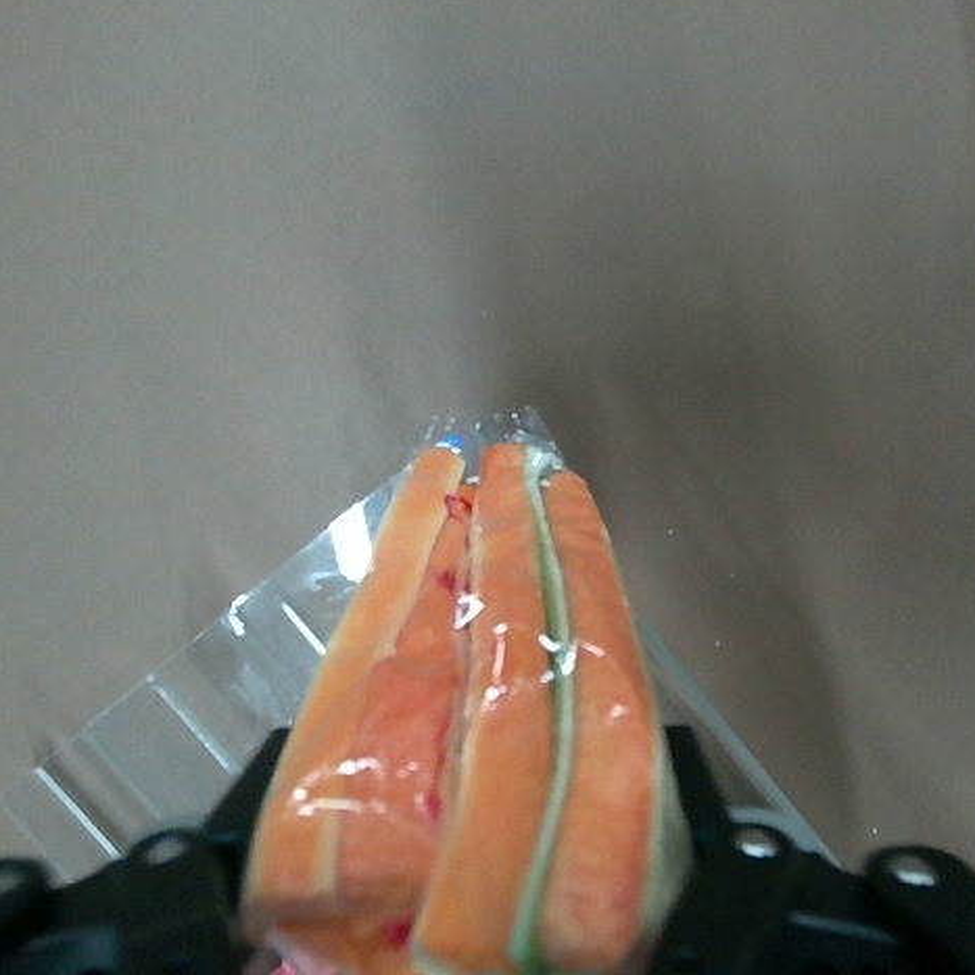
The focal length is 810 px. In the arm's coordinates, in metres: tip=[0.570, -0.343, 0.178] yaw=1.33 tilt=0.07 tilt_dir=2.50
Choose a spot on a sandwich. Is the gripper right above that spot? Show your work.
Sandwich: pixel (468, 748)
Going straight down, the gripper lands at: (488, 751)
Offset right in the image ≈ 0.000 m
Offset up in the image ≈ 0.018 m
Image right, in the arm's axes = (cos(yaw), sin(yaw)) = (cos(1.33), sin(1.33)) = (0.238, 0.971)
Image up, in the arm's axes = (-sin(yaw), cos(yaw)) = (-0.971, 0.238)
Move = offset right × image right + offset up × image up = 0.000 × (0.238, 0.971) + 0.018 × (-0.971, 0.238) = (-0.017, 0.004) m
Goal = tip + move = (0.570, -0.343) + (-0.017, 0.004) = (0.553, -0.339) m
Length of the move = √((-0.017)² + 0.004²) = 0.017 m
Lined up (within 0.02 m)? 0.017 < 0.02, so yes
